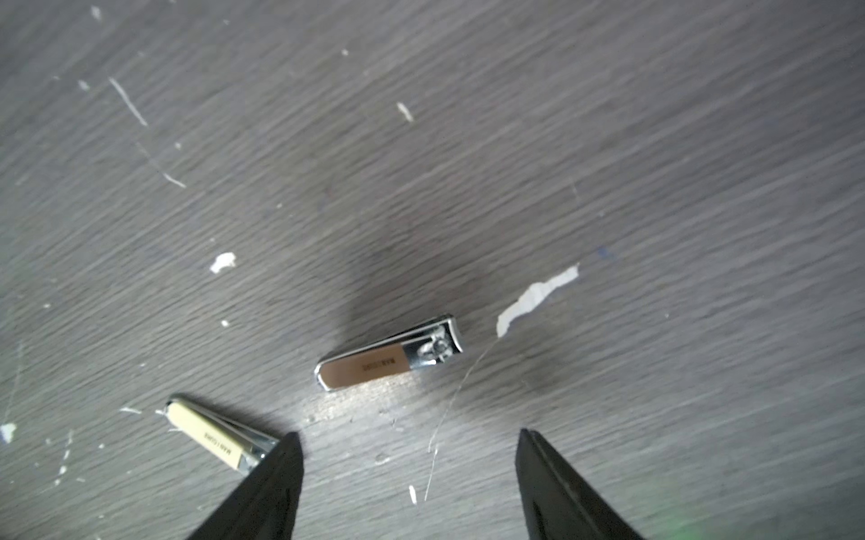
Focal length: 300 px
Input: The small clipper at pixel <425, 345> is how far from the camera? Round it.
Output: approximately 10 cm
